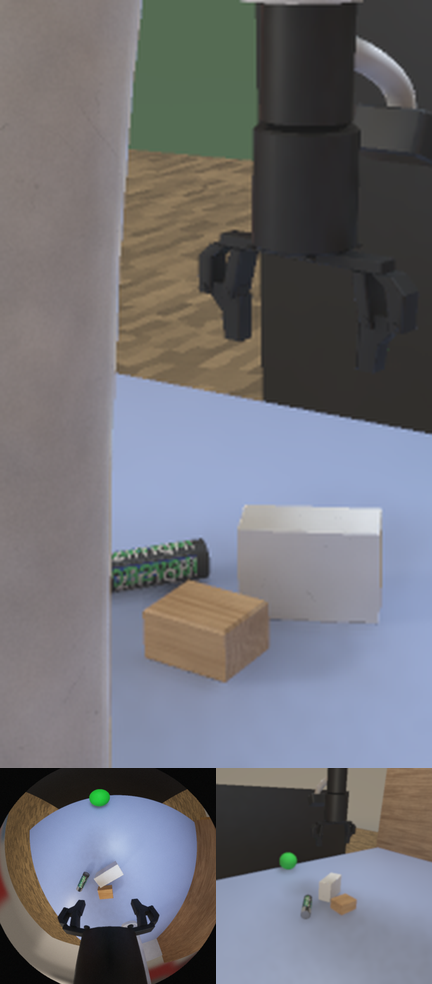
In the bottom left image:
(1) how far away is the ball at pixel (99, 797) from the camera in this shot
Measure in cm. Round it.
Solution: 10 centimetres.
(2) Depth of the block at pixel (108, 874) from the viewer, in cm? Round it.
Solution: 18 centimetres.
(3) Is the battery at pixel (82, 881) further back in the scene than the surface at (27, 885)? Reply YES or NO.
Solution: NO.
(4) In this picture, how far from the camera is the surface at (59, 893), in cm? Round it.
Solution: 26 centimetres.
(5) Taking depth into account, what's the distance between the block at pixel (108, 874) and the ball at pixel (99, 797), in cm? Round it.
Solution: 20 centimetres.
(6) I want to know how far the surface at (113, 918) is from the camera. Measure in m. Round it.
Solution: 0.31 metres.
